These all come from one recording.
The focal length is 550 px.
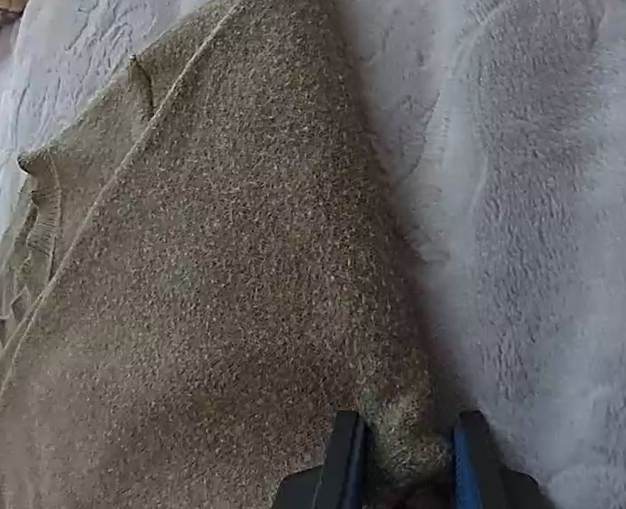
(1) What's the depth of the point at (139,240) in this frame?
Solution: 6.8 in.
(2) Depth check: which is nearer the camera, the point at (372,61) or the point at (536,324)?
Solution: The point at (536,324).
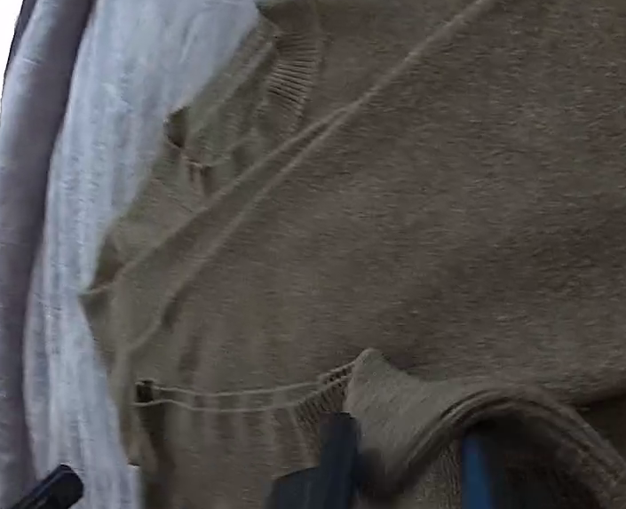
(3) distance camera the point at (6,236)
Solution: 24.5 in.
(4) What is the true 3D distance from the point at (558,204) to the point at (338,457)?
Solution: 3.9 in.
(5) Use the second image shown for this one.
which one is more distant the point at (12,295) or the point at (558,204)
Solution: The point at (12,295).
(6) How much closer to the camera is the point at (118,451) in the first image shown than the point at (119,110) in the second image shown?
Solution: 11.0 in.
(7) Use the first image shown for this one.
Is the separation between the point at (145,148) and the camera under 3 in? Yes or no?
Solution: No.
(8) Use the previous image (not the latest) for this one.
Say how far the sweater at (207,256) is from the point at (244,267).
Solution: 0.6 in.
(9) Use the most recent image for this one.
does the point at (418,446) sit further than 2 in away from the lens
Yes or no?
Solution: Yes.
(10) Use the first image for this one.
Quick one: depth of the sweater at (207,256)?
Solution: 5.8 in.
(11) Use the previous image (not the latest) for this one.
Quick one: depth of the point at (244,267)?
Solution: 5.4 in.
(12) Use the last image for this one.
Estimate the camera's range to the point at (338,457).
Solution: 3.9 in.
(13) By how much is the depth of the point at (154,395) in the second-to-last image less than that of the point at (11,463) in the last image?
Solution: 20.2 in.
